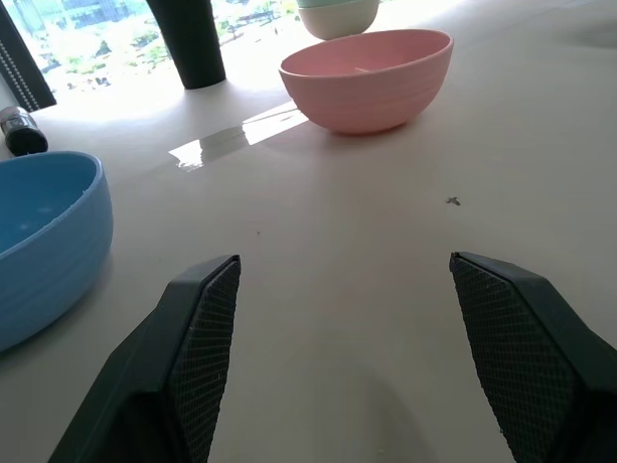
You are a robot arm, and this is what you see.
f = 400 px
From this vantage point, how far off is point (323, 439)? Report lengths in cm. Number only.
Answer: 11.4
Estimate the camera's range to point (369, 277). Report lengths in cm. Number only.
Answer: 17.2
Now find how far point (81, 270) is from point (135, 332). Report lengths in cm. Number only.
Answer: 13.0
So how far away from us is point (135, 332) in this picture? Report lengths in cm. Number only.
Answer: 7.0
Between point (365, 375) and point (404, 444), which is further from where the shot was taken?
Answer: point (365, 375)
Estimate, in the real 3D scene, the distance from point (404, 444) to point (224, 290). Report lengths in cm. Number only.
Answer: 6.6
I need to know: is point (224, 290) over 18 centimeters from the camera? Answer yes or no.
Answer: No
